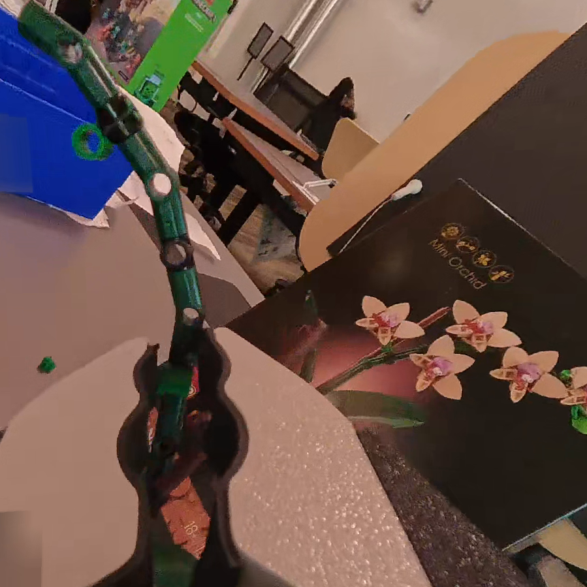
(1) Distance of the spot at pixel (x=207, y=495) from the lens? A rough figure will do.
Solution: About 28 cm
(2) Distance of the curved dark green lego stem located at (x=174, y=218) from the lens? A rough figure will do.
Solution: About 13 cm
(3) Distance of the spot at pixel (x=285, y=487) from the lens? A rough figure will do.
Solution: About 8 cm
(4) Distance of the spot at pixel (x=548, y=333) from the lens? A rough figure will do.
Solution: About 30 cm
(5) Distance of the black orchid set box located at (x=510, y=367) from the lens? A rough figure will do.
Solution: About 29 cm
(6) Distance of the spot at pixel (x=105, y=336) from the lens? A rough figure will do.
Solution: About 44 cm
